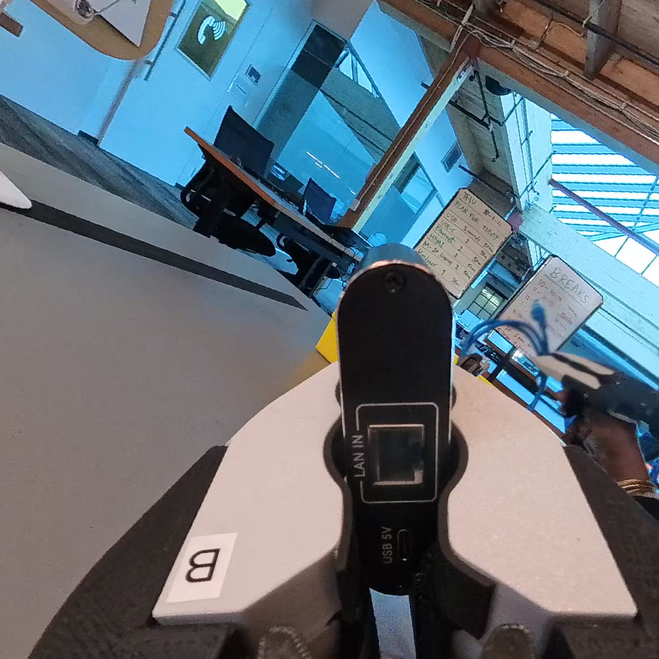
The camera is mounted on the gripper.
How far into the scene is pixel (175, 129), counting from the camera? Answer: 533.5 cm
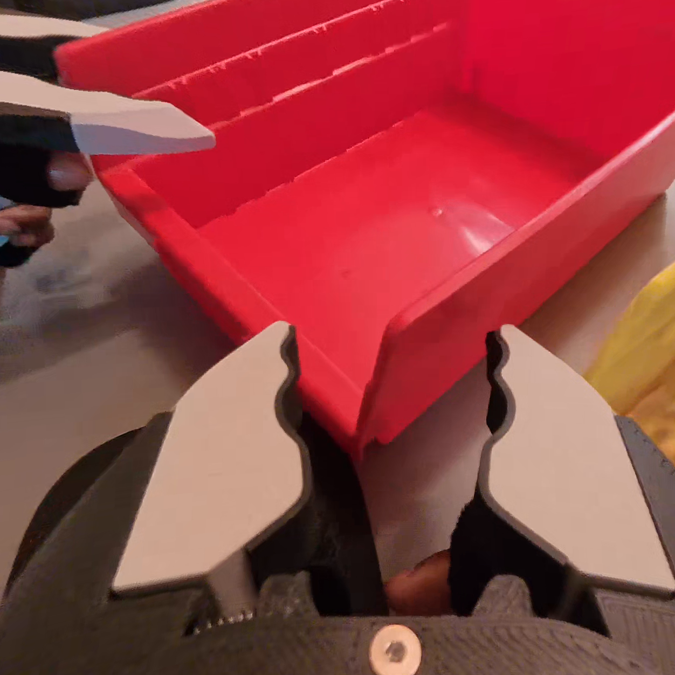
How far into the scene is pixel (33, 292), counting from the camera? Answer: 27.6 cm
